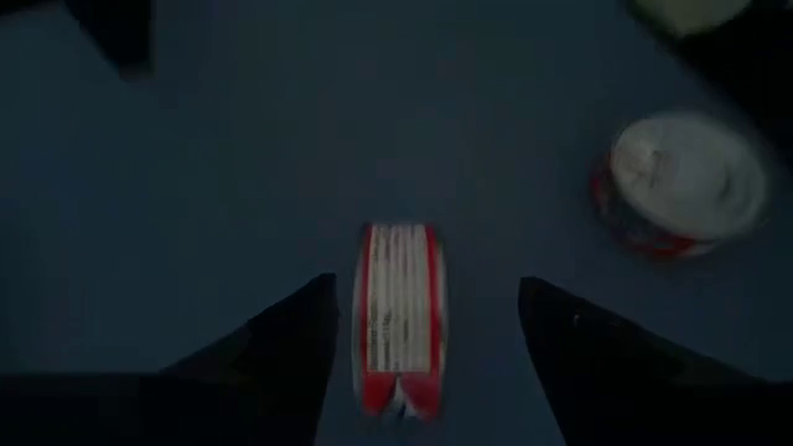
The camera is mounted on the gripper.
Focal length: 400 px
Let me know the length of the red-labelled can. Report lengths in meters.
Answer: 0.073 meters
Grasp planning: width of the red-labelled can, in meters?
Answer: 0.033 meters
Say the depth of the red-labelled can. Report lengths in meters.
Answer: 0.142 meters
